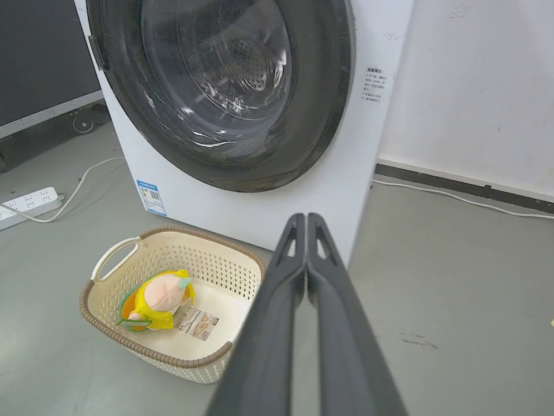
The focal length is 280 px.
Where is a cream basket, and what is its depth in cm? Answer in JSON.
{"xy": [224, 267], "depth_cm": 62.7}
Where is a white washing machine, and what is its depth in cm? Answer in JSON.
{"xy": [247, 81], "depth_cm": 53.0}
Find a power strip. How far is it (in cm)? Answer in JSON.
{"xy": [35, 204], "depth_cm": 84.6}
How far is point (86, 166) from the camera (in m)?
1.073
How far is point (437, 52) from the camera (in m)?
0.807
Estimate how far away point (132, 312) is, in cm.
50.2
